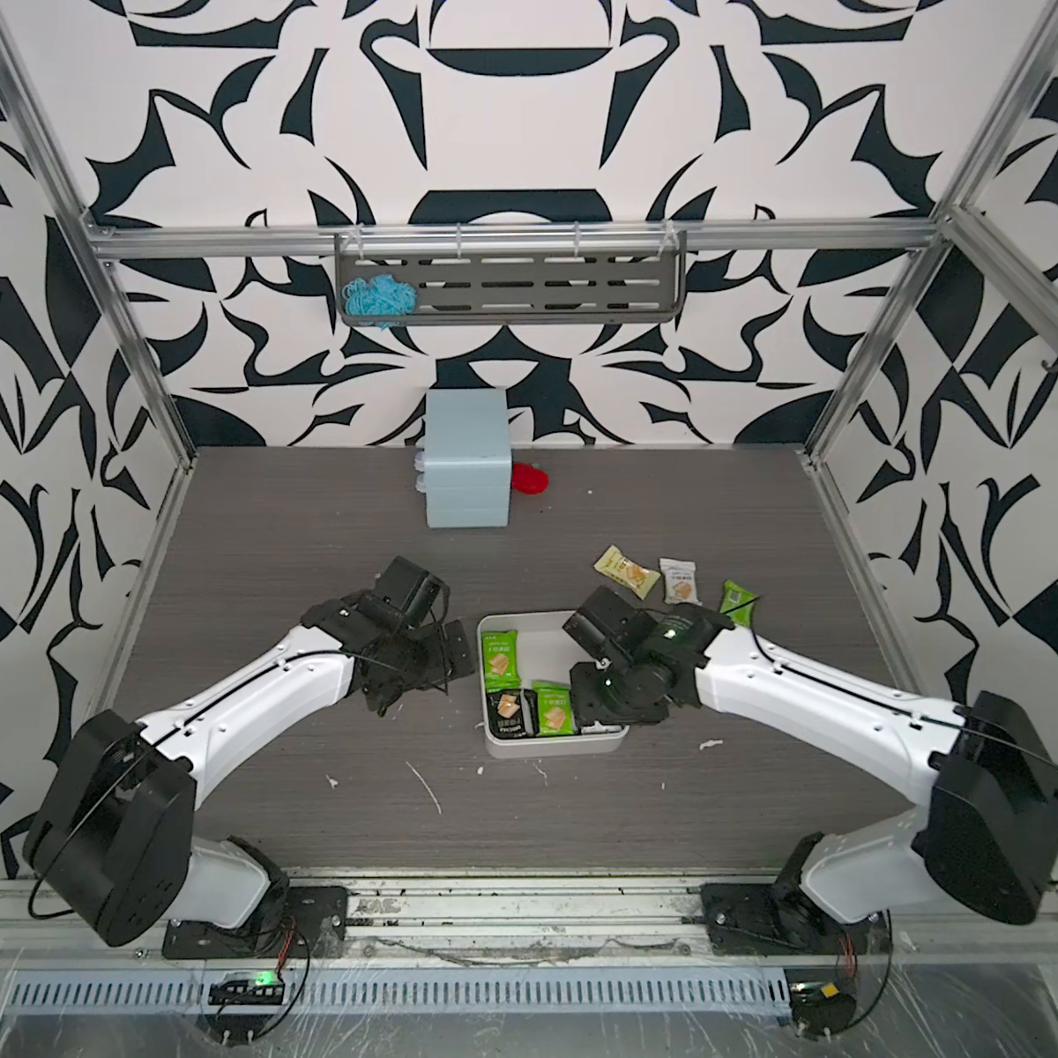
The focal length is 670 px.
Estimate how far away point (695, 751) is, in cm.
88.0
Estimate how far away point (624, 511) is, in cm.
114.4
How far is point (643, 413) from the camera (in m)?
1.21
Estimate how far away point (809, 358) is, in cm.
112.3
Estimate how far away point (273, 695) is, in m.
0.52
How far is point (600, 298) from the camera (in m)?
0.95
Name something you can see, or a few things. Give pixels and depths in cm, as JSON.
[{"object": "blue crumpled cloth", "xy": [382, 300], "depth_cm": 92.5}, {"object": "red small object", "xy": [527, 480], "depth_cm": 117.5}]
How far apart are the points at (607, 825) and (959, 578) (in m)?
0.59
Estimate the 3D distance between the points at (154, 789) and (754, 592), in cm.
87.6
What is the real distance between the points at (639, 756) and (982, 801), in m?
0.49
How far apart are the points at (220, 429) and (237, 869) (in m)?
0.83
